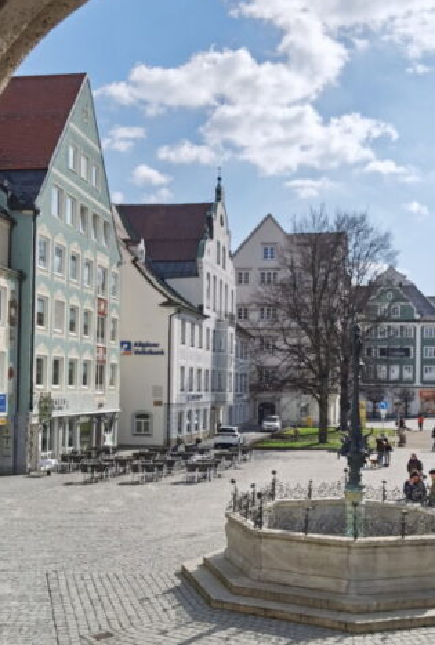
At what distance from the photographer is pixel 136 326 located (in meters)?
40.2

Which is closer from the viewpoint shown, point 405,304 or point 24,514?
point 24,514

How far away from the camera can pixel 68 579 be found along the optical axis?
1242 cm

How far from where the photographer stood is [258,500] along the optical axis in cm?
1230

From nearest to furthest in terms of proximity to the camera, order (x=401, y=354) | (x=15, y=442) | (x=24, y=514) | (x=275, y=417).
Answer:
(x=24, y=514)
(x=15, y=442)
(x=275, y=417)
(x=401, y=354)

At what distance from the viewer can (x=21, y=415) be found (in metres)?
28.3

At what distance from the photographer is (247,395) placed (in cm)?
5831

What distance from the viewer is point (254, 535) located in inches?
441

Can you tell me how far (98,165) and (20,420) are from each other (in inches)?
570

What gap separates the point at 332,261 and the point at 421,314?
125 ft

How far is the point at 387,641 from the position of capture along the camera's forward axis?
29.6ft

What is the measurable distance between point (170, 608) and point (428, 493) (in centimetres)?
876

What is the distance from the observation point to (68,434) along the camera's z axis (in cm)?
3256

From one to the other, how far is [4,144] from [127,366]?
13592mm

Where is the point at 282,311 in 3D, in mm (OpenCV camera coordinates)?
(4222, -572, 45628)

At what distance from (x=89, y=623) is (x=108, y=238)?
2932 centimetres

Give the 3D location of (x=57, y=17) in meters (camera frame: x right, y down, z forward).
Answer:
(-0.45, -0.86, 2.17)

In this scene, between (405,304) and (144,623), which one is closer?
(144,623)

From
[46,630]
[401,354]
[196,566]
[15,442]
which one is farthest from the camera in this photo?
[401,354]

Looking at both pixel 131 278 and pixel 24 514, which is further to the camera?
pixel 131 278

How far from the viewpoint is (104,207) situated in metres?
36.9

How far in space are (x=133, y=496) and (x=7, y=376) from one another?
8.62 metres

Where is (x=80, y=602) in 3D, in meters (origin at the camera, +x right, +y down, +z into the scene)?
(-2.11, 4.39, 11.02)
